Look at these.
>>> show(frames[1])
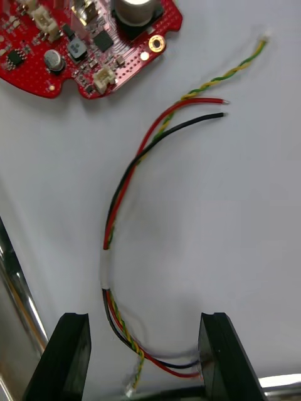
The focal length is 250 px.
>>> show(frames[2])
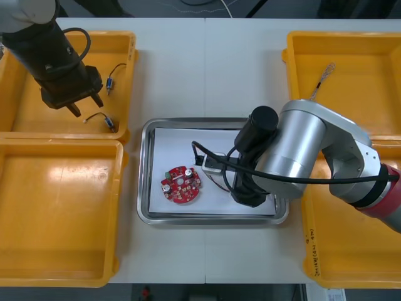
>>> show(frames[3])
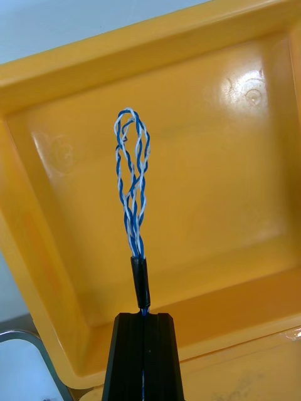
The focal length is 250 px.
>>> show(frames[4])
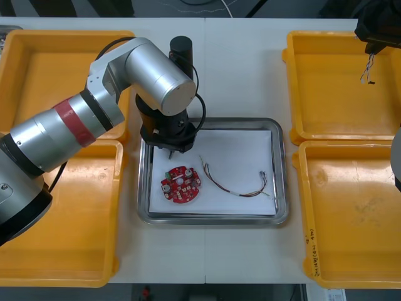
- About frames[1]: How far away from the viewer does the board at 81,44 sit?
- 9.3 cm
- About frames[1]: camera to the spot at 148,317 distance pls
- 14.3 cm
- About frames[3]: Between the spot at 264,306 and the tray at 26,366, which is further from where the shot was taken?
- The tray at 26,366
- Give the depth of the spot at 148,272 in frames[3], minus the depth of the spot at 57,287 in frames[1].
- 16.1 cm
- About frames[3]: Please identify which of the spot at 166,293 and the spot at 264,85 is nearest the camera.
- The spot at 264,85
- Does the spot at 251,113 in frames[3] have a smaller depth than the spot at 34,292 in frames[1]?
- No
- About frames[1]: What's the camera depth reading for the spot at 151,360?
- 14.9 cm
